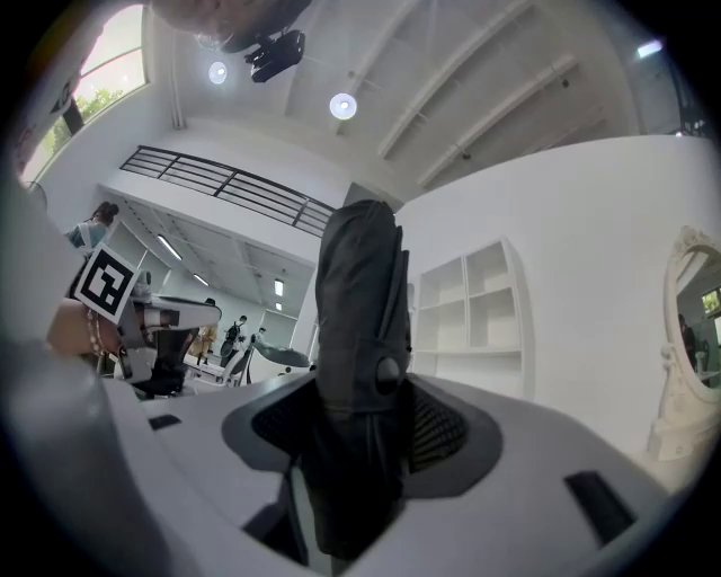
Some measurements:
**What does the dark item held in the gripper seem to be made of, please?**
Black fabric

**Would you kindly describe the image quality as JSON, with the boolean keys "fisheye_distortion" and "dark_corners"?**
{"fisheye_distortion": true, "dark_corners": true}

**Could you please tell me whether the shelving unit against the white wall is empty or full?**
It looks empty

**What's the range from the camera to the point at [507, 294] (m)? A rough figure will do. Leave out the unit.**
0.8

